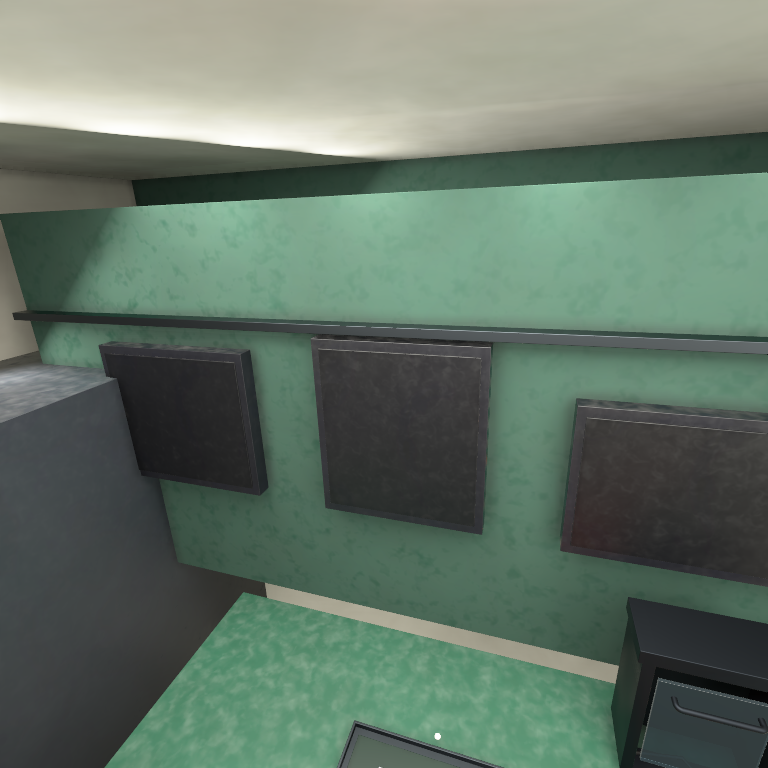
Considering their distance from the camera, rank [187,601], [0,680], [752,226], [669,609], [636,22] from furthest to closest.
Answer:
[187,601]
[0,680]
[669,609]
[752,226]
[636,22]

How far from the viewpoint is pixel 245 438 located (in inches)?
63.91

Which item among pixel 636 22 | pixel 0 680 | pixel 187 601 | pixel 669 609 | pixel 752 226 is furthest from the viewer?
pixel 187 601

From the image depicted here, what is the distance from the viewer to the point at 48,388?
5.350 ft

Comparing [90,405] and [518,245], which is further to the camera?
[90,405]

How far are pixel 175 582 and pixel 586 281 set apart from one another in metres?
2.11

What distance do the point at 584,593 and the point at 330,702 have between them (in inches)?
35.43

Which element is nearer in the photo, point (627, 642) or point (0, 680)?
point (627, 642)

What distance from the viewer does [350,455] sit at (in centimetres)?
150.6

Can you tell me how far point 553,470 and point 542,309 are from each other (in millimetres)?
498

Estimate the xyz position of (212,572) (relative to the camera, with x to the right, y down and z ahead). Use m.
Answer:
(-0.887, 0.975, 2.354)

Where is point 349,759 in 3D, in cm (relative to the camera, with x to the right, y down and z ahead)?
(-9.9, 107.5, 130.3)

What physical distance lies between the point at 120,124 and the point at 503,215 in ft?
3.54

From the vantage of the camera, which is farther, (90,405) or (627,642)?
(90,405)

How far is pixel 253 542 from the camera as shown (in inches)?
75.10

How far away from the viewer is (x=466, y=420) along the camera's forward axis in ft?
4.38

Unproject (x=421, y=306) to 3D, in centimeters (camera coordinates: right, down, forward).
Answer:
(11.1, -23.0, 135.3)

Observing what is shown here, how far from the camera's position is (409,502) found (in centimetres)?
149.5

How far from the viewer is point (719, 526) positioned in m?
1.21

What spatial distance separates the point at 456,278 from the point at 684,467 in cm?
78.5

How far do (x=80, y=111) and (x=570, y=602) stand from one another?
6.557 ft

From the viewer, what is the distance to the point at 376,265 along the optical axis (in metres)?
1.35

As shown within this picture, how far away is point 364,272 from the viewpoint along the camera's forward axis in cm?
137.3
